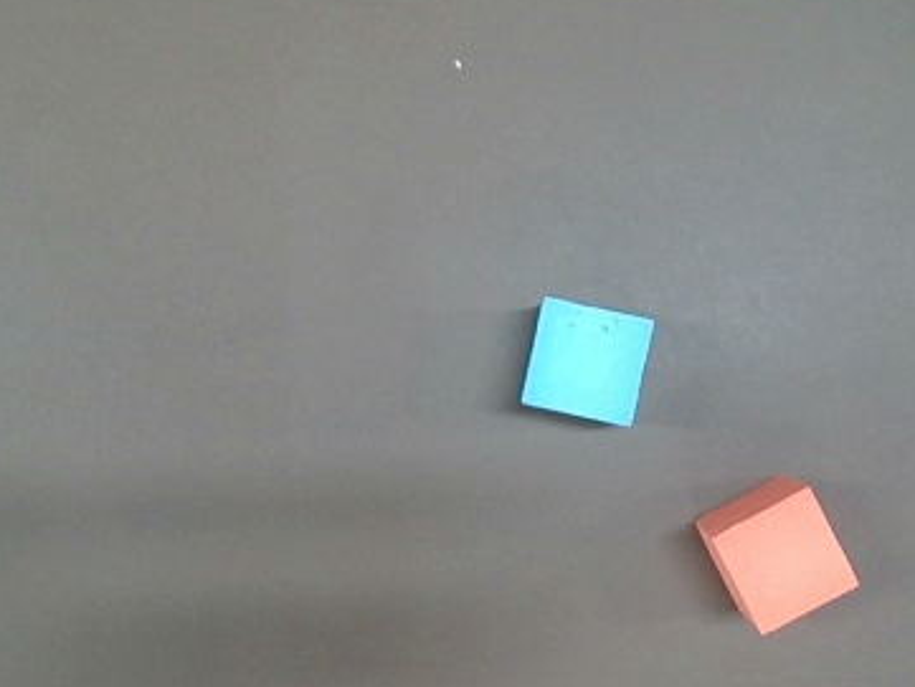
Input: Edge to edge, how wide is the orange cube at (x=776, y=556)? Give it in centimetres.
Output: 6.4 cm
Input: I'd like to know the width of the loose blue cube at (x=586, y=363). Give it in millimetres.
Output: 64 mm
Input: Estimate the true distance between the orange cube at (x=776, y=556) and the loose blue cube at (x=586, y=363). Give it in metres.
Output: 0.149 m
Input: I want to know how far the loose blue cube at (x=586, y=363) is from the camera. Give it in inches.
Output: 20.8 in
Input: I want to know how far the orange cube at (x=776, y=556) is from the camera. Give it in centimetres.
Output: 53.7 cm
